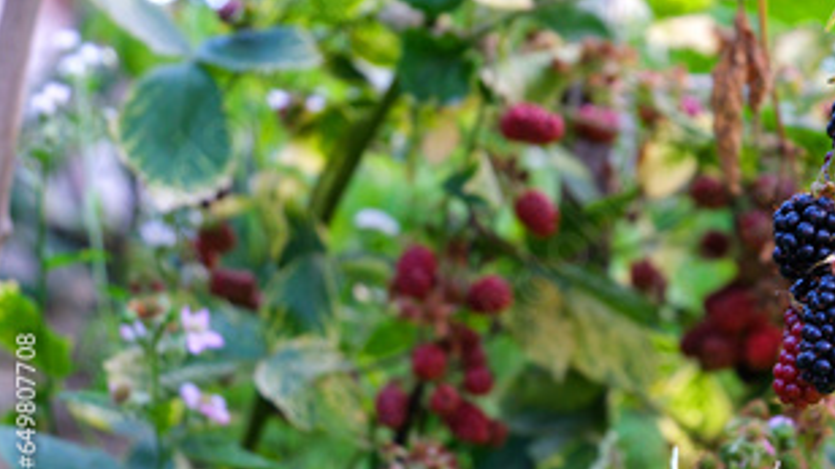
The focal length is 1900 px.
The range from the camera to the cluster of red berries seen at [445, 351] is 57.6 centimeters.
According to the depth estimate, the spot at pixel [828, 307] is 34.2 centimeters from the camera.
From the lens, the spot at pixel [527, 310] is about 60.2 centimeters away.
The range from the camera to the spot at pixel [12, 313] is 55.9 centimeters.
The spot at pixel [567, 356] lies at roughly 59.0 centimeters from the camera.
